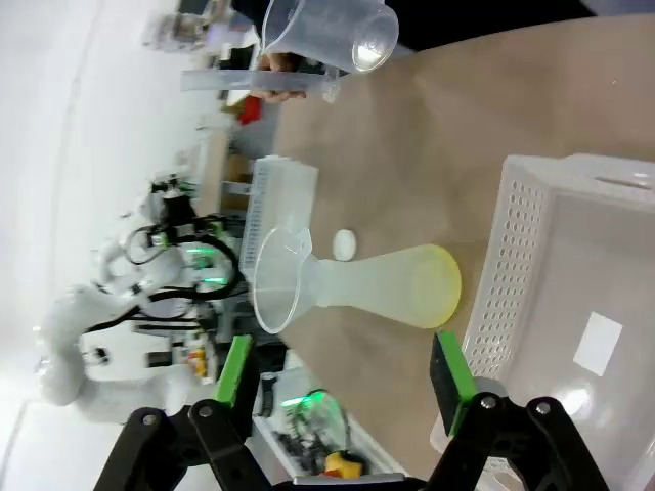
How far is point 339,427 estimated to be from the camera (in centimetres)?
84.6

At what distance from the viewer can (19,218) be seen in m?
3.203

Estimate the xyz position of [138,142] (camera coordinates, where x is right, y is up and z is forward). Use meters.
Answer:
(-2.183, 1.245, 3.714)

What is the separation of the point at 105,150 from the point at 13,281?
198.4 cm

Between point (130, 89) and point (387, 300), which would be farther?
point (130, 89)

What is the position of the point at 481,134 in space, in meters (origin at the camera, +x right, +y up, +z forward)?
(0.181, 0.140, 0.403)

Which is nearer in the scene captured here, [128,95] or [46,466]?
[46,466]

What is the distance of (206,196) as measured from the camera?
1.852 metres

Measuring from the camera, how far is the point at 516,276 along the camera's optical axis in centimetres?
32.3

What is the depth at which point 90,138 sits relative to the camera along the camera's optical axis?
345.0cm

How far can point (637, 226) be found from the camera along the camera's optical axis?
24.1 cm

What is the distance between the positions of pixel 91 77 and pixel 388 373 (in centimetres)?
449.3

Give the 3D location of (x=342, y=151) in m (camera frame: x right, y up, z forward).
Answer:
(0.023, 0.188, 0.681)

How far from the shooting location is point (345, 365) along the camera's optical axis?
61.4 cm

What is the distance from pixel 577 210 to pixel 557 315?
0.339 feet

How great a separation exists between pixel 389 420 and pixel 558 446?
47.3cm

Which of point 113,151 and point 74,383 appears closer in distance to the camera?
point 74,383

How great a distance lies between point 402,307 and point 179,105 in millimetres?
4274

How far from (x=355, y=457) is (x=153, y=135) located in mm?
4075

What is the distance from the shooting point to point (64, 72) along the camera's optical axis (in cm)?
309.4

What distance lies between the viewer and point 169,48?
329.5 centimetres

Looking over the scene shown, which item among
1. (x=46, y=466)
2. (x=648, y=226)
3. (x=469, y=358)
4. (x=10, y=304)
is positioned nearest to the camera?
(x=648, y=226)

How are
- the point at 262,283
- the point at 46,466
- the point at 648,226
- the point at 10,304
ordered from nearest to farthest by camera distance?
the point at 648,226, the point at 262,283, the point at 46,466, the point at 10,304
